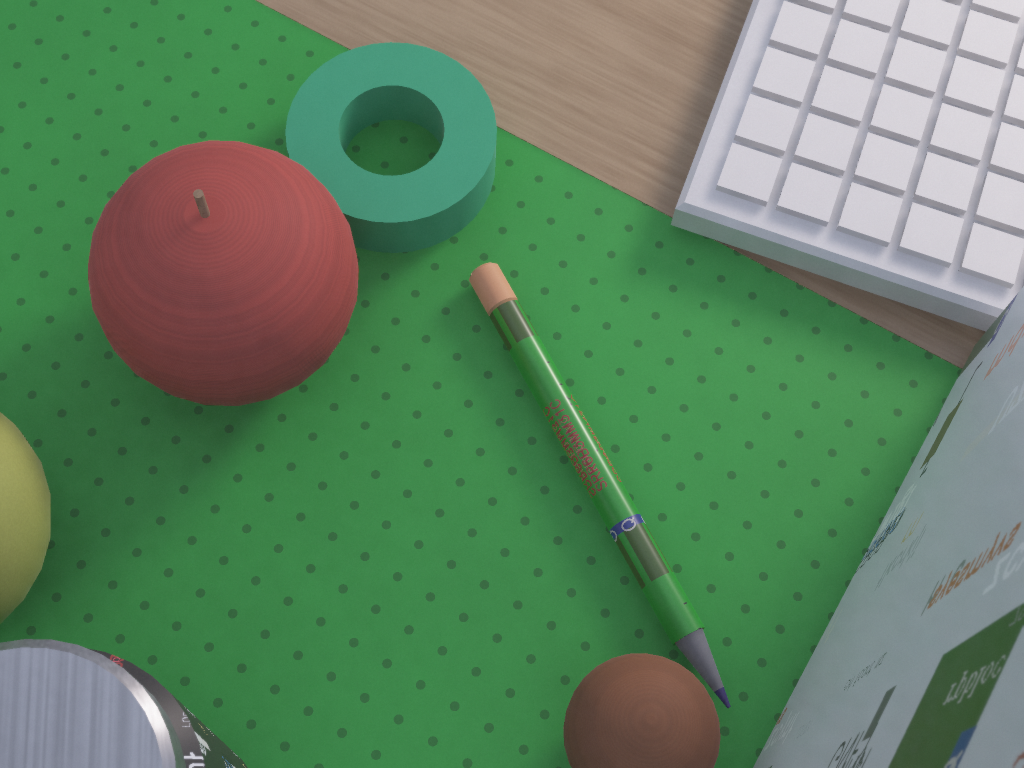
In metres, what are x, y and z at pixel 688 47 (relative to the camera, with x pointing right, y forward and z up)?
(0.058, 0.463, 0.111)

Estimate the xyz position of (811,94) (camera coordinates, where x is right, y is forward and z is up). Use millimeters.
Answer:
(94, 441, 91)

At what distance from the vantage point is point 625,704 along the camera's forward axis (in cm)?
34.3

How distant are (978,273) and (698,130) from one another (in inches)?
3.88

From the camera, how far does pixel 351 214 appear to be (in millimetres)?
414

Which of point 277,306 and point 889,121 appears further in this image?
point 889,121

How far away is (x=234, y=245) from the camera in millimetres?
356

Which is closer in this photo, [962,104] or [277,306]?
[277,306]

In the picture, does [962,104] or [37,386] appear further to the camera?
[962,104]

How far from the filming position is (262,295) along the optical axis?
35.8 centimetres

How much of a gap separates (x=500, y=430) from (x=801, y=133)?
0.434 ft

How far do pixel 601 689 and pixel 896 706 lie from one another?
0.411 feet

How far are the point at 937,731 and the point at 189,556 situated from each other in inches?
9.76

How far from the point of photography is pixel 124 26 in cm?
46.0

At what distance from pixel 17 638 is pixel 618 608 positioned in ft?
0.540

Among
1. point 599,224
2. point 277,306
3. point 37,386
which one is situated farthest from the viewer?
point 599,224

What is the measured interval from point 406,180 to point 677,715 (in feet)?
0.577

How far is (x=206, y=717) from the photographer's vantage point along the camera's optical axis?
1.233 ft

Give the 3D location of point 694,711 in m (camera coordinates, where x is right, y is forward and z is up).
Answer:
(0.045, 0.345, -0.080)

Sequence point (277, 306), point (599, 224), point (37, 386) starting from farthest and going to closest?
point (599, 224)
point (37, 386)
point (277, 306)

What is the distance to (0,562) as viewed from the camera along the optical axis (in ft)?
1.127

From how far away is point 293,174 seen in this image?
0.375m

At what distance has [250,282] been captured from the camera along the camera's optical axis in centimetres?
35.6
